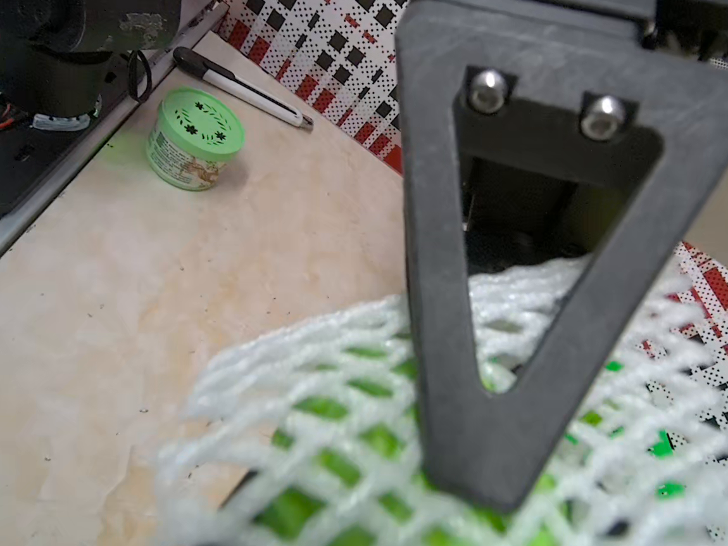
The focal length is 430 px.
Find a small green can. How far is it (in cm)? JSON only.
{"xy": [195, 140], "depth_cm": 34.7}
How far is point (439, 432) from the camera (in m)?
0.064
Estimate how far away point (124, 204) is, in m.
0.331
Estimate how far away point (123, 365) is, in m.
0.275
